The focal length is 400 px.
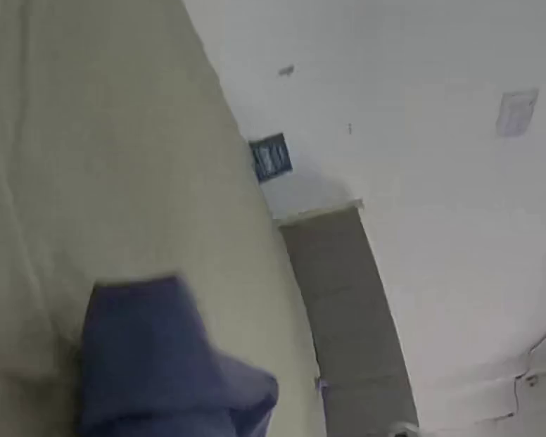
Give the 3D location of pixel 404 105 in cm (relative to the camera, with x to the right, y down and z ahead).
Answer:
(41.8, -37.6, 123.3)

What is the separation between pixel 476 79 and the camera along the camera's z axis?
117.1 centimetres

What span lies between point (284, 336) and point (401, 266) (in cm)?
146.0

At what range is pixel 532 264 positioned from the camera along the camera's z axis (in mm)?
2259

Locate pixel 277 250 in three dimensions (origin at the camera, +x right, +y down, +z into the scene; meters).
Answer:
(0.013, 0.085, 1.082)

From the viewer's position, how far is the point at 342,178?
146.5 cm

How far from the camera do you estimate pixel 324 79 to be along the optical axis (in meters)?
1.12

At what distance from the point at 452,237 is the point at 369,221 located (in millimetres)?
524

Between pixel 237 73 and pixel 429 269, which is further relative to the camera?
pixel 429 269

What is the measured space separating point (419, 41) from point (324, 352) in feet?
3.13

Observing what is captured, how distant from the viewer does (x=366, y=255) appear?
1340 millimetres

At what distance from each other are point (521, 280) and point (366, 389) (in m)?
1.97

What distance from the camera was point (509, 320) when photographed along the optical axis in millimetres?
3014

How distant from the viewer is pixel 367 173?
146.5cm

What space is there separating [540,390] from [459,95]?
5426mm

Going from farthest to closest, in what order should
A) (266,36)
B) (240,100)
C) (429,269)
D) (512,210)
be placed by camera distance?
(429,269) → (512,210) → (240,100) → (266,36)

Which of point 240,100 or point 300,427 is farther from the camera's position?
point 240,100

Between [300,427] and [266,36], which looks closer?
[300,427]

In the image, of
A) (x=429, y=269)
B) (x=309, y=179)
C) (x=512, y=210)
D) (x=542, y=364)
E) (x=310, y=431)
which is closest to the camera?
(x=310, y=431)

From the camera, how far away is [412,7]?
0.96 metres

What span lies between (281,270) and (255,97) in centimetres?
49.9

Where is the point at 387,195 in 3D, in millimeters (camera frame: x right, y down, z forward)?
(452, -103, 1577)

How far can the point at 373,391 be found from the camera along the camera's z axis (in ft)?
3.45
